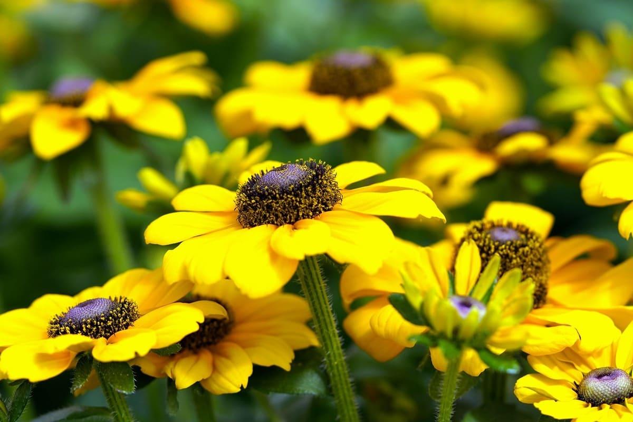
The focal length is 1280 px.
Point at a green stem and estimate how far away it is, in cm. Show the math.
Pixel: (108, 221)
Edge pixels: (96, 145), (121, 272)
Apparent size = √((121 − 96)² + (272 − 145)²) = 129 px
True size ≈ 3.3 cm
Depth = focal length × true size / apparent size = 1280 × 3.3 / 129 = 32.7 cm
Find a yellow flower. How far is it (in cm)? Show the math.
Pixel: (284, 222)
Edge pixels: (147, 240), (431, 200)
Apparent size = √((431 − 147)² + (240 − 200)²) = 287 px
True size ≈ 5.3 cm
Depth = focal length × true size / apparent size = 1280 × 5.3 / 287 = 23.6 cm
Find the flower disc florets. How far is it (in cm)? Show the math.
Pixel: (287, 193)
Edge pixels: (237, 206), (336, 182)
Apparent size = √((336 − 237)² + (206 − 182)²) = 102 px
True size ≈ 1.9 cm
Depth = focal length × true size / apparent size = 1280 × 1.9 / 102 = 23.8 cm
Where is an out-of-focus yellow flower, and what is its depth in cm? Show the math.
Pixel: (548, 263)
Edge pixels: (341, 294), (629, 273)
Apparent size = √((629 − 341)² + (294 − 273)²) = 289 px
True size ≈ 5.7 cm
Depth = focal length × true size / apparent size = 1280 × 5.7 / 289 = 25.2 cm
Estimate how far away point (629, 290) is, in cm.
24.7
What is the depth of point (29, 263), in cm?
38.8
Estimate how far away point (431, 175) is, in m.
0.319
